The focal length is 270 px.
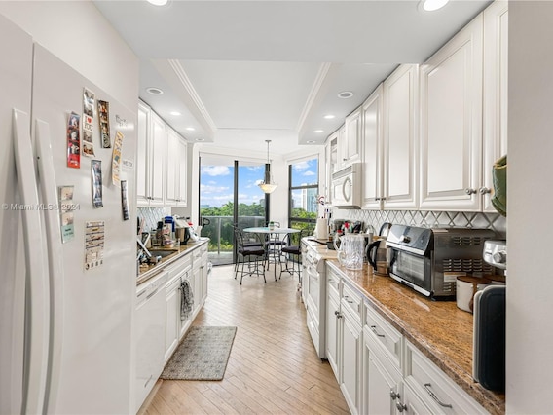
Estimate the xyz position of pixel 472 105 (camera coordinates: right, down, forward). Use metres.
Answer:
(0.91, -0.47, 1.27)

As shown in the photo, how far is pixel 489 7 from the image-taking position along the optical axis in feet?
4.06

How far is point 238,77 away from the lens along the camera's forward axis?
8.93 feet

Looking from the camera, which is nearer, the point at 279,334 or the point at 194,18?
the point at 194,18

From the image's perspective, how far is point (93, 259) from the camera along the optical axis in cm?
93

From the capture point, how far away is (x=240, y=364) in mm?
2395

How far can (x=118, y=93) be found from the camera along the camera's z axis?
155 cm

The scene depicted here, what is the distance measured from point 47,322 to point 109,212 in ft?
1.70

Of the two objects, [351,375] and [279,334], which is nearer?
[351,375]

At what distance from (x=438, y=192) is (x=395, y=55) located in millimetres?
867

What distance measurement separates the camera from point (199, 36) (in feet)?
4.92

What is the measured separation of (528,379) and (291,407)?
5.75ft

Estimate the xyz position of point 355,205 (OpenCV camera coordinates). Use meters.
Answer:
(0.74, -0.02, 2.55)

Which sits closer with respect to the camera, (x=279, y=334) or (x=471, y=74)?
(x=471, y=74)

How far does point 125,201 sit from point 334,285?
5.33ft

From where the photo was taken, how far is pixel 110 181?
1.06 metres

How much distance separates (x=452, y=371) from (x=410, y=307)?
0.49 meters

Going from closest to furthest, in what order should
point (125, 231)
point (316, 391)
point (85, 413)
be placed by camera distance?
point (85, 413) → point (125, 231) → point (316, 391)

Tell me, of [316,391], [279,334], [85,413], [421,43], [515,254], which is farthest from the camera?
[279,334]

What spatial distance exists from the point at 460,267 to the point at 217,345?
7.56 ft

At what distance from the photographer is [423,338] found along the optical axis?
982 millimetres

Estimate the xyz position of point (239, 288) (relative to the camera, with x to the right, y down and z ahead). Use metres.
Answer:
(-0.65, 1.39, 4.54)

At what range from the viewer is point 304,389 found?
2101 millimetres
